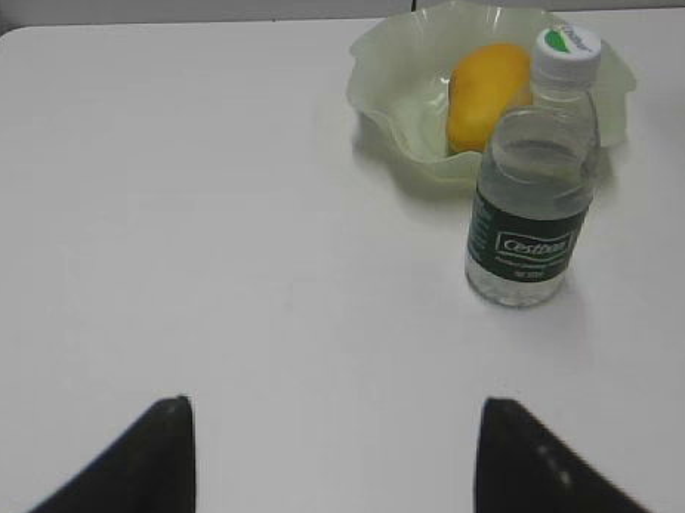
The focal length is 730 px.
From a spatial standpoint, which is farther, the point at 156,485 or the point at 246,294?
the point at 246,294

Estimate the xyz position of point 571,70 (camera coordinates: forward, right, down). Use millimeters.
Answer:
(350, 108, -88)

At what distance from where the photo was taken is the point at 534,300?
457 millimetres

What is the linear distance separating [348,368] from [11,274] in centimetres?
23.4

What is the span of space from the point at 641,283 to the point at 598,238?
0.142 ft

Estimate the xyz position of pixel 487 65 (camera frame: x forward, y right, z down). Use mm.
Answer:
(549, 108, -143)

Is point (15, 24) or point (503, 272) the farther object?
point (15, 24)

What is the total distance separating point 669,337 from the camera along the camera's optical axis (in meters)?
0.446

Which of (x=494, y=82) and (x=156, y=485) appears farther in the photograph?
(x=494, y=82)

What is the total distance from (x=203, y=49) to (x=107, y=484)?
0.626 meters

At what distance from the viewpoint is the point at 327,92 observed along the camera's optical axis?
2.040 ft

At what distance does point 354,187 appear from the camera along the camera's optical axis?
538 mm

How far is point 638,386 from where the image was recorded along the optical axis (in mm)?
422

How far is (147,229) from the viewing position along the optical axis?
0.504 metres

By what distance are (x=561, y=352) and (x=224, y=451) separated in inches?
8.05

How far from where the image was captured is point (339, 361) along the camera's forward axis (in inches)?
16.93

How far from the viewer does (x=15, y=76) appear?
636 millimetres

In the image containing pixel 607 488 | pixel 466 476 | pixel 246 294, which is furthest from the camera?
pixel 246 294

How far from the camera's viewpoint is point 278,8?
0.693m

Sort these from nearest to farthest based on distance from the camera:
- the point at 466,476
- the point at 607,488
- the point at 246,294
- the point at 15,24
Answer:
the point at 607,488
the point at 466,476
the point at 246,294
the point at 15,24

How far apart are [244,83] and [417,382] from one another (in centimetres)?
33.1

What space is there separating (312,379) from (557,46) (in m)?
0.220

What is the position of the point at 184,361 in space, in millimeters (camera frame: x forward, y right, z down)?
(429, -94, 62)
